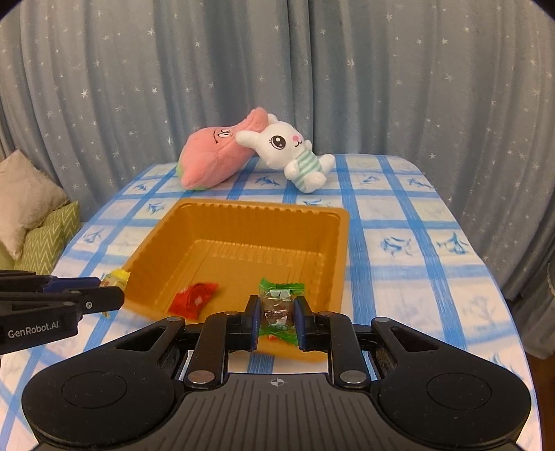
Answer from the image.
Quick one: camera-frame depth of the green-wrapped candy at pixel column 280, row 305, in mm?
Approximately 129 millimeters.
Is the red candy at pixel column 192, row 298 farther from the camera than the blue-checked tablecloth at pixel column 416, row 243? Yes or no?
No.
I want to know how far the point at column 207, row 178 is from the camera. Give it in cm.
Approximately 50 centimeters.
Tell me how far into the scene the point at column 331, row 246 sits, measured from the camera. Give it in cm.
Approximately 34 centimeters.
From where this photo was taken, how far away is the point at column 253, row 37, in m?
Approximately 0.50 meters.
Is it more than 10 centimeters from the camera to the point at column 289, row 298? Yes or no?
Yes.
